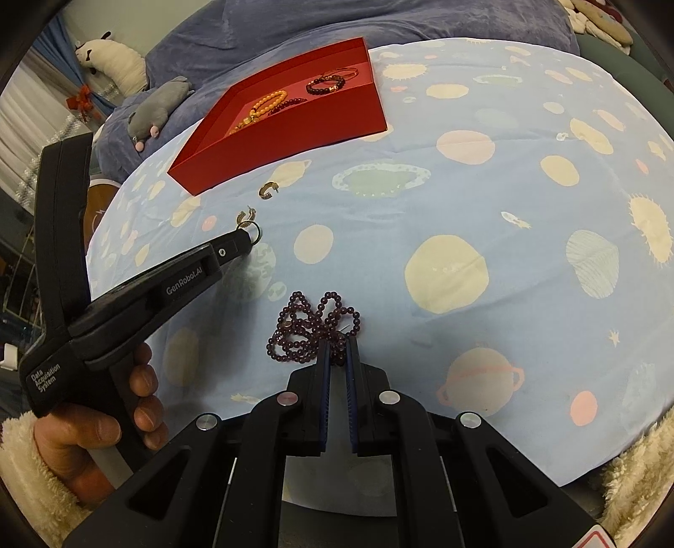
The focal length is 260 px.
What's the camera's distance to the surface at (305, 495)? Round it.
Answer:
The depth is 0.11 meters.
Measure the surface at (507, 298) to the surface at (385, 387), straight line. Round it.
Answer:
Straight line: 0.08 meters.
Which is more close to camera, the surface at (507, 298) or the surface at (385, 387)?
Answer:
It looks like the surface at (385, 387) is nearer.
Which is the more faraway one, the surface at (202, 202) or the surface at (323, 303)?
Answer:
The surface at (202, 202), by depth.
